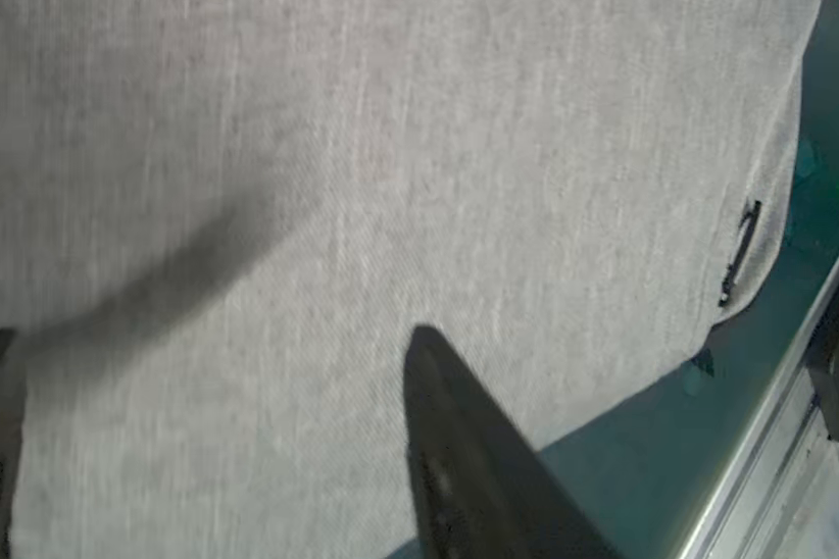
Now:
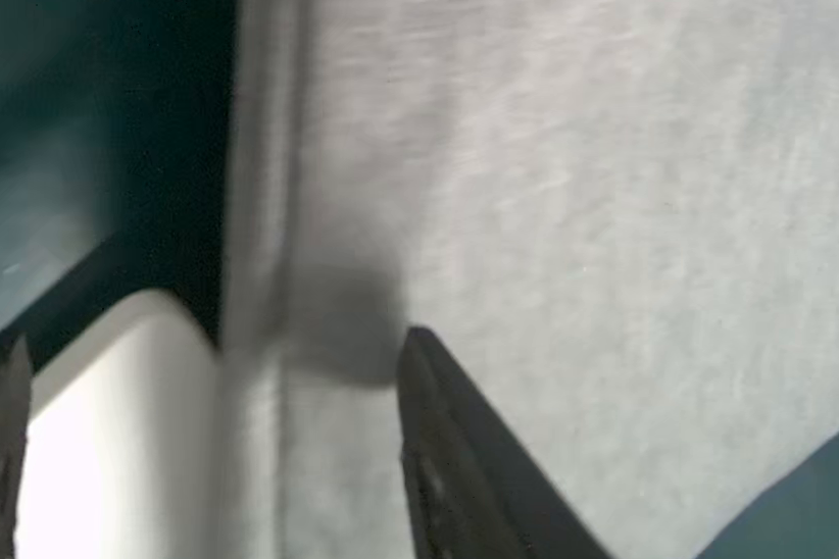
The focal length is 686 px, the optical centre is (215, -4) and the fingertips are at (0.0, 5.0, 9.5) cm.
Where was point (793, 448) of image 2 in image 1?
[574, 390]
